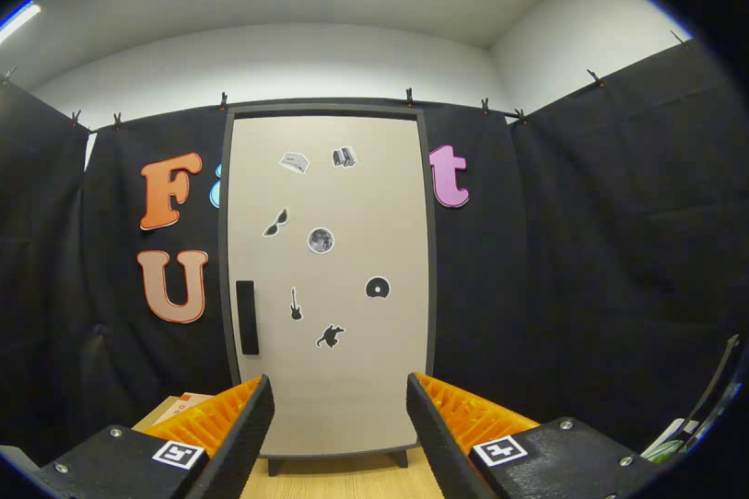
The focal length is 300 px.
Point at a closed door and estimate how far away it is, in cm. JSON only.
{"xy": [331, 279], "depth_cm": 52.5}
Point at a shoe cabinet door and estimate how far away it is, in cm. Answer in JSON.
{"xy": [334, 186], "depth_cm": 53.2}
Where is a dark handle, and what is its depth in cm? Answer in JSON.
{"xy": [248, 318], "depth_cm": 48.8}
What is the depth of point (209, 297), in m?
1.02
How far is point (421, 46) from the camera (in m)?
1.40
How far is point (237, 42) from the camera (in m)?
1.21
